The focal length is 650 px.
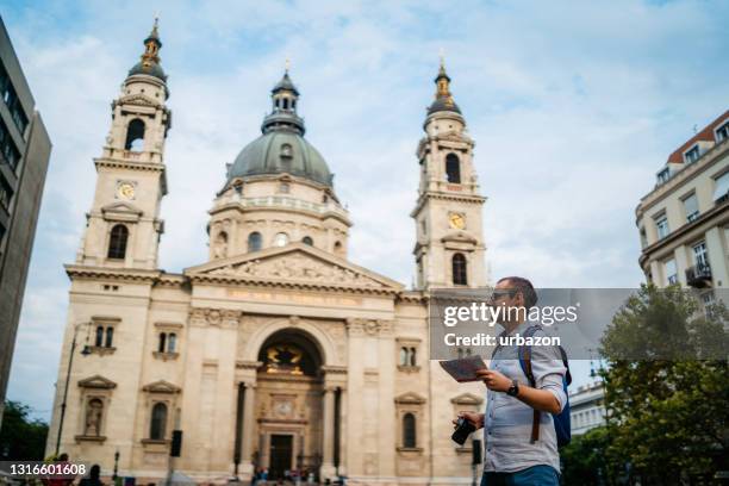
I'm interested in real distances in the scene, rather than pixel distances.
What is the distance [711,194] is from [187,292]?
29021 millimetres

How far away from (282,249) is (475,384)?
15315 mm

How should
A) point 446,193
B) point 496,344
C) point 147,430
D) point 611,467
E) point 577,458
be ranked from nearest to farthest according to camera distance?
point 496,344
point 611,467
point 147,430
point 446,193
point 577,458

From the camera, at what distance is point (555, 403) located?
4.19 meters

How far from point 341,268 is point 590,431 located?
3029 centimetres

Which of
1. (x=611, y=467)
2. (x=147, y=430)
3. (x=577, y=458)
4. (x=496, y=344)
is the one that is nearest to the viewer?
(x=496, y=344)

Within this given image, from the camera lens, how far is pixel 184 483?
3484 centimetres

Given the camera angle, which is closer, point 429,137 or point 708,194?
point 708,194

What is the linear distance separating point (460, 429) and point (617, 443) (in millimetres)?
20410

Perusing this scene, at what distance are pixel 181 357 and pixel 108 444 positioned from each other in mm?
6064

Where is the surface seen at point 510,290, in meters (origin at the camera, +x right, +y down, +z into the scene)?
(1.07, 0.35, 4.82)

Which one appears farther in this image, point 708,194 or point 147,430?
point 147,430

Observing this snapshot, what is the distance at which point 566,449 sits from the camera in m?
58.5

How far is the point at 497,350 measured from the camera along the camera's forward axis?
4.90 m

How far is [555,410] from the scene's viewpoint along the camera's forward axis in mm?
4207

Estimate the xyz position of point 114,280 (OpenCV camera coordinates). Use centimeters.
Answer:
(-1499, 225, 3934)

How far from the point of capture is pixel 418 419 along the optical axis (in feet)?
136

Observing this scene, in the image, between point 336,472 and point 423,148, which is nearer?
point 336,472

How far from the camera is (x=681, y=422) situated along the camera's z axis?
20.9 metres

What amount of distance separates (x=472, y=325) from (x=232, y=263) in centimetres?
3578

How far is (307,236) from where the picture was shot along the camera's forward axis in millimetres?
53156

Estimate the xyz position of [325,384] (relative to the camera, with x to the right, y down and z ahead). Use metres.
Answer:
(-2.39, 8.72, 40.47)

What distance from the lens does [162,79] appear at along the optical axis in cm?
4691
